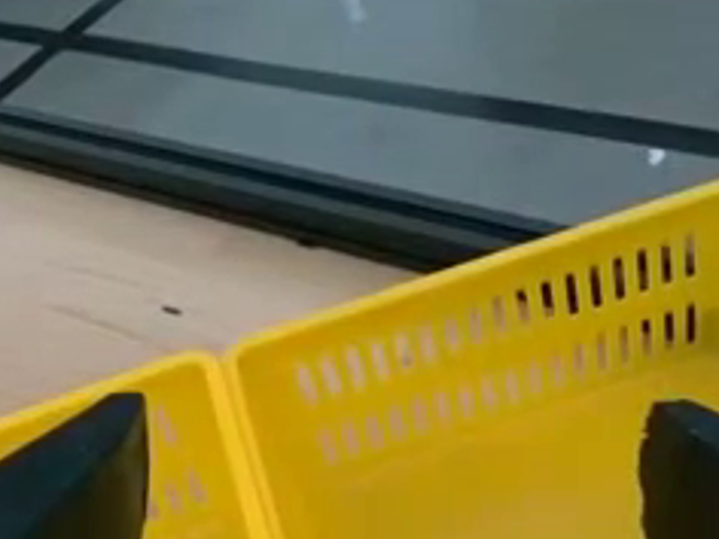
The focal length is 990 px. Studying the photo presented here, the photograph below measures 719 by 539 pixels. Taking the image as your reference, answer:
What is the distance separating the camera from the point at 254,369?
10.52 inches

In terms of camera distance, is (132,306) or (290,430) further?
(132,306)

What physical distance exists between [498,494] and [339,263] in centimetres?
11.7

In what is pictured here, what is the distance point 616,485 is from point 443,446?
5.0 centimetres

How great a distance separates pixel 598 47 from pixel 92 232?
5.517ft

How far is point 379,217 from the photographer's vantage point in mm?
360

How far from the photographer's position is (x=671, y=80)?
181.7 centimetres

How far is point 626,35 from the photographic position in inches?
76.79

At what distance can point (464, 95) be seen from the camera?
6.199 feet

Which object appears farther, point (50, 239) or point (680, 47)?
point (680, 47)

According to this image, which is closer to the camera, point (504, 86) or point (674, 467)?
point (674, 467)

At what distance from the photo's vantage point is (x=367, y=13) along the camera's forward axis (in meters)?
2.184

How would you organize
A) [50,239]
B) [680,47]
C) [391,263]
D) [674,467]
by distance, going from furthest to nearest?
[680,47]
[50,239]
[391,263]
[674,467]

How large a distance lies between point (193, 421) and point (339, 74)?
1812 mm

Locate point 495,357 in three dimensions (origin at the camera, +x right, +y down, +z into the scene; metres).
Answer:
(0.038, 0.025, 0.286)

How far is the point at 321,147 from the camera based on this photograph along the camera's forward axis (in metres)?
1.846

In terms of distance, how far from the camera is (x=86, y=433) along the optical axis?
0.301 ft

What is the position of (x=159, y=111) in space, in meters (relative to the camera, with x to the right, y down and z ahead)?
(-0.423, -0.334, 2.046)

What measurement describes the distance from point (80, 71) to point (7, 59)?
0.253 meters

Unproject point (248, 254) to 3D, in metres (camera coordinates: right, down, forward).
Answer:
(-0.044, -0.006, 0.381)

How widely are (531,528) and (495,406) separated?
0.037 metres

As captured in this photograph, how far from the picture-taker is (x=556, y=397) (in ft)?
0.979

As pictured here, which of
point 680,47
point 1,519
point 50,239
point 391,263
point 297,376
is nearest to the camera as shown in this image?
point 1,519
